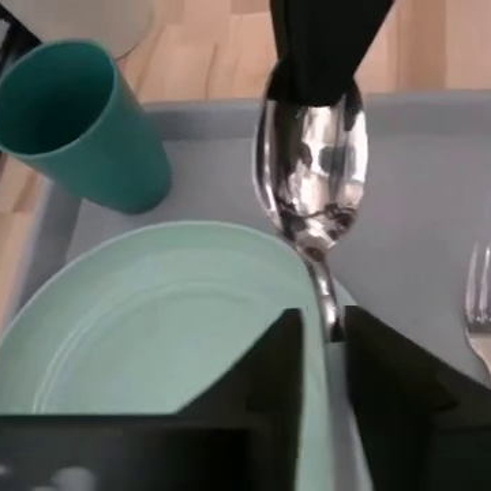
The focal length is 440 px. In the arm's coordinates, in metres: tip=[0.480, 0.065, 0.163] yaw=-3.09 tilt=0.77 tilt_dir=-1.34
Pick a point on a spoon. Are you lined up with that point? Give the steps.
Spoon: pixel (313, 171)
Spot straight below the gripper: (347, 391)
Offset right in the picture ≈ 0.001 m
Offset up in the picture ≈ 0.033 m
Picture right, in the arm's axes = (cos(yaw), sin(yaw)) = (cos(-3.09), sin(-3.09)) = (-0.999, -0.052)
Picture up, in the arm's axes = (-sin(yaw), cos(yaw)) = (0.052, -0.999)
Move = offset right × picture right + offset up × picture up = 0.001 × (-0.999, -0.052) + 0.033 × (0.052, -0.999) = (0.001, -0.033) m
Target = tip + move = (0.480, 0.065) + (0.001, -0.033) = (0.481, 0.032) m
Length of the move = √(0.001² + (-0.033)²) = 0.033 m
Lined up (within 0.02 m)? 0.033 ≥ 0.02, so no
